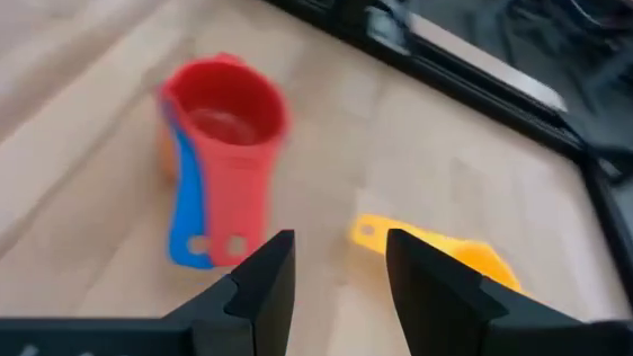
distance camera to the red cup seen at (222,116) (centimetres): 26.0
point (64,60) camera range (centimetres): 26.4
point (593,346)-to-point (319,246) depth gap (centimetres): 22.1
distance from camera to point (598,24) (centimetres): 288.4
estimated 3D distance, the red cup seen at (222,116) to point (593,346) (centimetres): 24.9
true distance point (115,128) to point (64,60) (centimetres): 7.4
